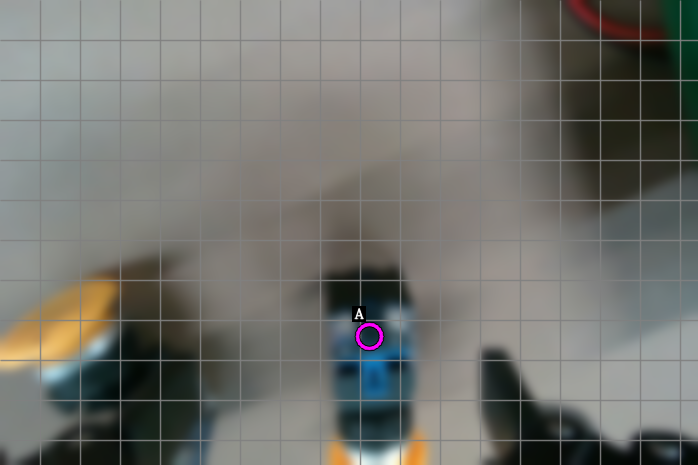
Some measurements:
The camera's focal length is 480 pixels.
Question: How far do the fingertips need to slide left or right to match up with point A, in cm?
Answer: 0.9 cm to the right

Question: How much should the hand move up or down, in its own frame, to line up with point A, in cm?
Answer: 1.0 cm up

